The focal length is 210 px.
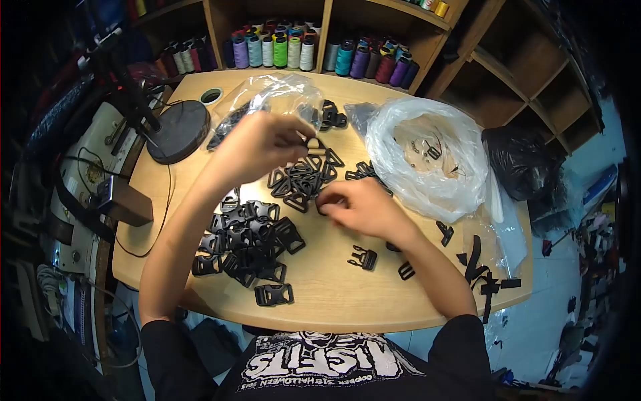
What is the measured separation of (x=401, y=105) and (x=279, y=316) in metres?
0.454

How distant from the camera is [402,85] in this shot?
605 mm

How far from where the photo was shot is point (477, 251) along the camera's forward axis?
36.0 centimetres

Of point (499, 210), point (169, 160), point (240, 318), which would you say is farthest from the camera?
point (499, 210)

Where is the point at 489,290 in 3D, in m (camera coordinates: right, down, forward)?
(0.430, 0.203, 0.351)

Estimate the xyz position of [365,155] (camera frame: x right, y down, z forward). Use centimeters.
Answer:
(9.6, -11.2, 40.6)

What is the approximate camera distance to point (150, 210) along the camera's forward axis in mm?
310

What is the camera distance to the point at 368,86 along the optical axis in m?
0.462

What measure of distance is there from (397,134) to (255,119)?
351mm

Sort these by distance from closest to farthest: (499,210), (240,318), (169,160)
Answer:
(240,318)
(169,160)
(499,210)

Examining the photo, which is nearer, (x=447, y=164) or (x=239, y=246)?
(x=239, y=246)

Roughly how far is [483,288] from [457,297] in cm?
22.3

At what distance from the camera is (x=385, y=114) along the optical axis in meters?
0.342

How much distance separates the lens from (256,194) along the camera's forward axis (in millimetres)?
356

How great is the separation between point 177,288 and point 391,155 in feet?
1.362

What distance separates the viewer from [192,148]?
13.90 inches

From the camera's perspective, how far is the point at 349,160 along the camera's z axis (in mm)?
397

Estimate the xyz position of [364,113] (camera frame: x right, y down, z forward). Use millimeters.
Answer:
(104, -218, 418)

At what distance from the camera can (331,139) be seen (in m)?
0.411

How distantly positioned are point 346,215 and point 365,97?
0.364 metres

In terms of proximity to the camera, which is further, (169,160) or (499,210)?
(499,210)

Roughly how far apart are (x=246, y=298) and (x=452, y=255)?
412 millimetres
